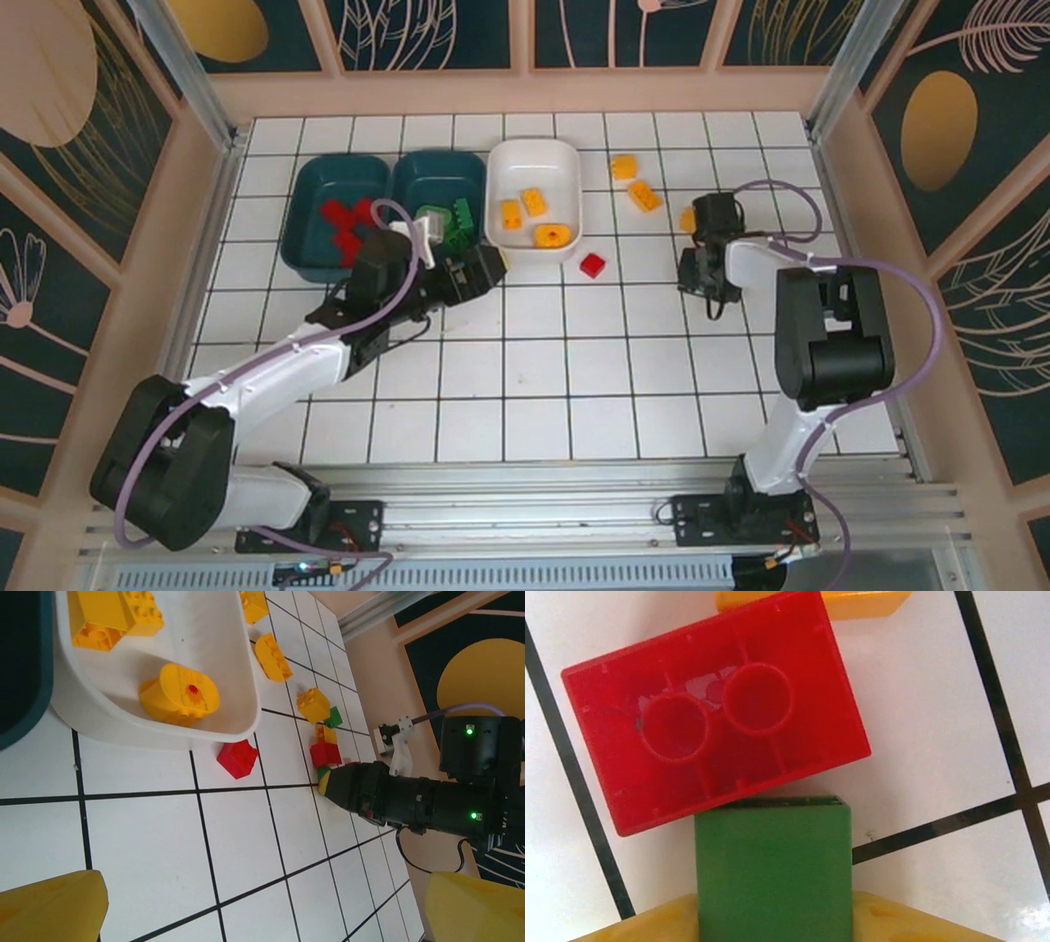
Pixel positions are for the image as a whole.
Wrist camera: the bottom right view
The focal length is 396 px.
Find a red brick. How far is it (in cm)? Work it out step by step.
Pixel: (717, 706)
Edge pixels: (590, 755), (844, 668)
Size in pixels = √((844 - 590)² + (755 - 668)²) = 268 px
True size ≈ 4.8 cm
Depth = focal length × true size / size in pixels = 396 × 4.8 / 268 = 7.1 cm
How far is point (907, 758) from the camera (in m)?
0.09
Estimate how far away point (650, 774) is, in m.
0.07
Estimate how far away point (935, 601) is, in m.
0.09
